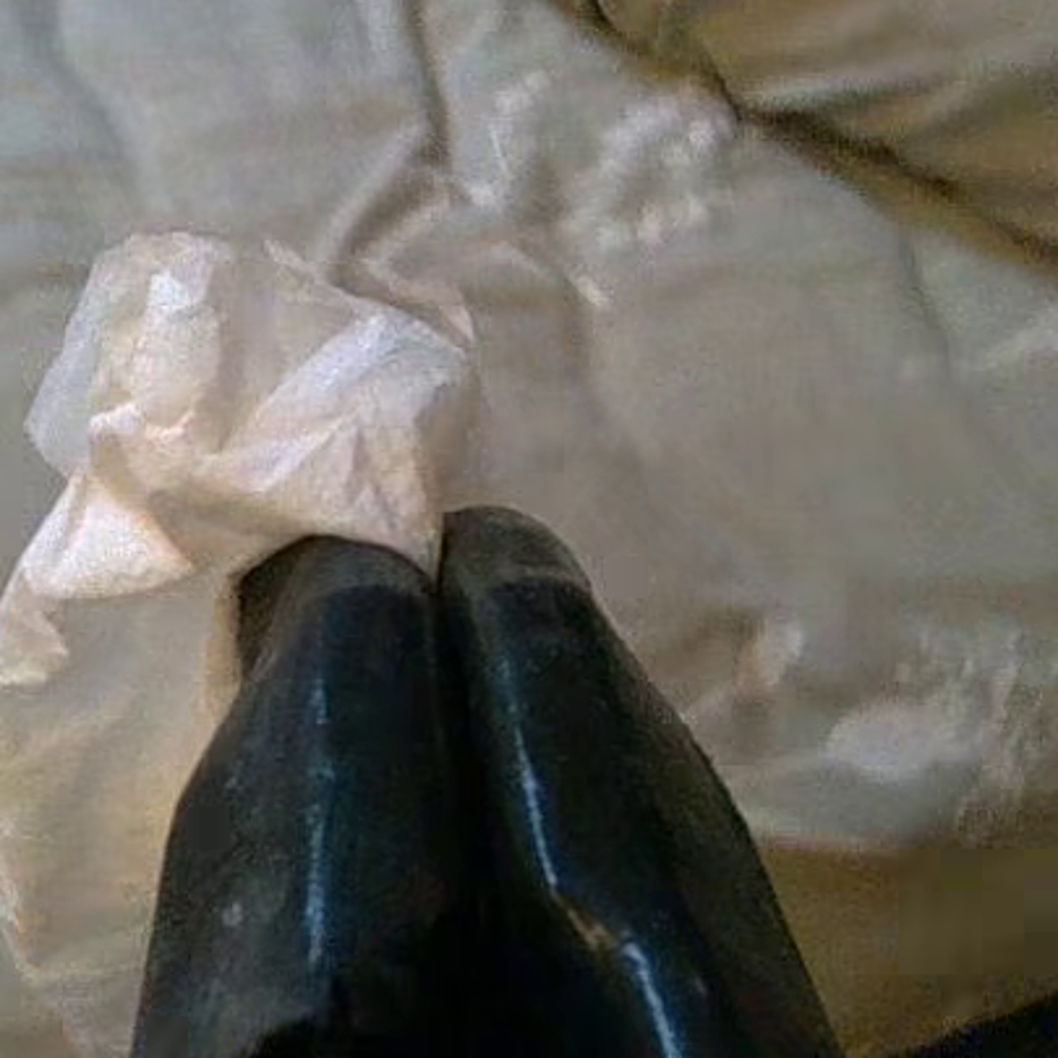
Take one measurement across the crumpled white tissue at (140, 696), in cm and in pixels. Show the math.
Actual size ≈ 8.0 cm
Opposite edges: (24, 962), (323, 280)
Size in pixels = √((323 − 24)² + (962 − 280)²) = 745 px
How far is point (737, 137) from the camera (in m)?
0.43
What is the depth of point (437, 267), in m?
0.39
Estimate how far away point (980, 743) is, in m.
0.30
